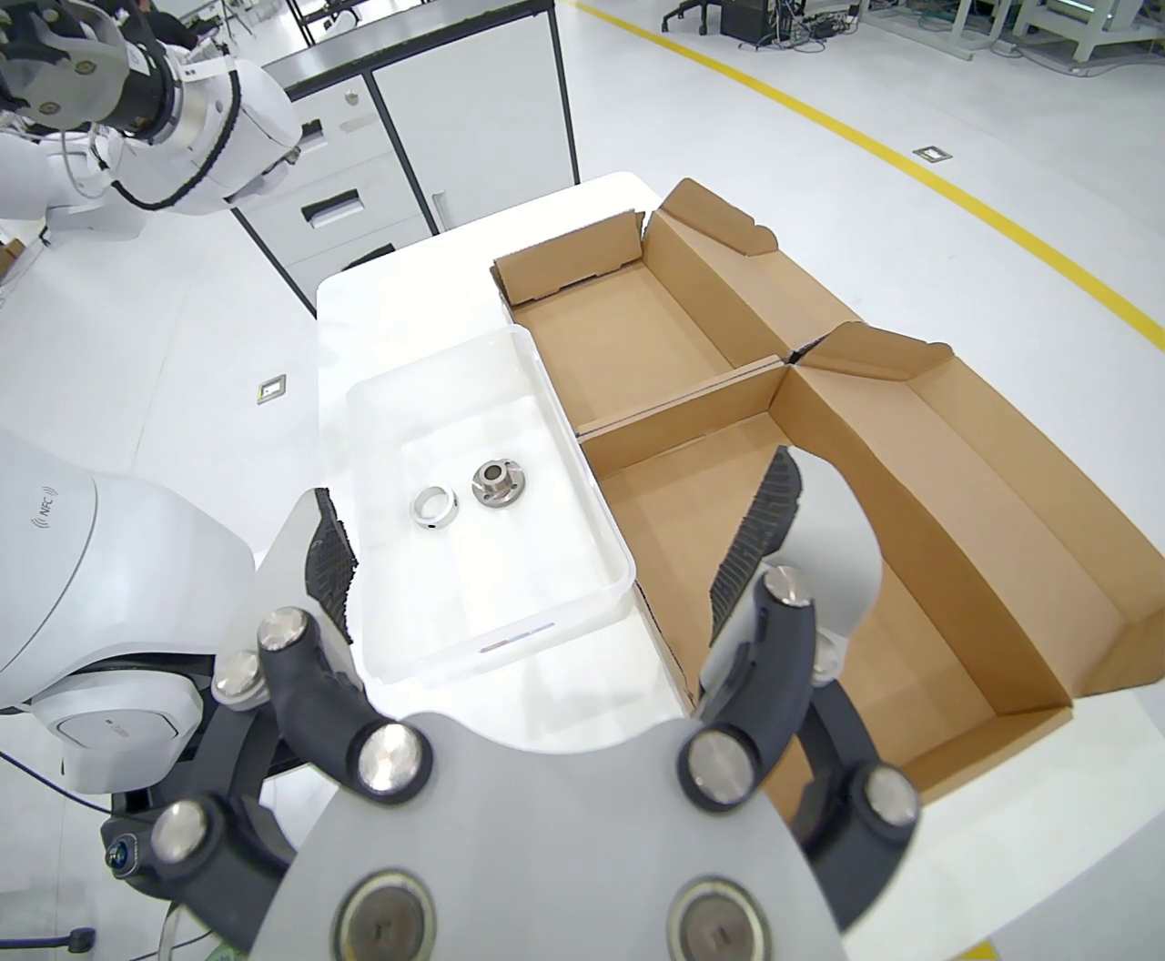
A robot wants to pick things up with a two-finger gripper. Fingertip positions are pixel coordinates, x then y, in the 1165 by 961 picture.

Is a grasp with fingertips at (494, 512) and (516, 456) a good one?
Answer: Yes

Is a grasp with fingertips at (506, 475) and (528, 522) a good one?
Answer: No

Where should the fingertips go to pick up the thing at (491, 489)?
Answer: [[474, 463], [531, 500]]

